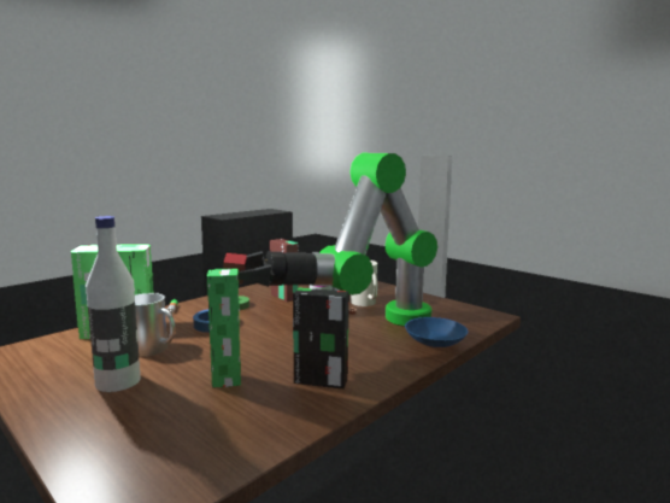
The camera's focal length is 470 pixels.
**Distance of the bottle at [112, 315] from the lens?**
around 79.8 centimeters

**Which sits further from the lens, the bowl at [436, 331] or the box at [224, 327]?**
the bowl

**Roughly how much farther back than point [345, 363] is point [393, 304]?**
around 35.0 centimeters

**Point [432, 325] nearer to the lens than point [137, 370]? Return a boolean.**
false

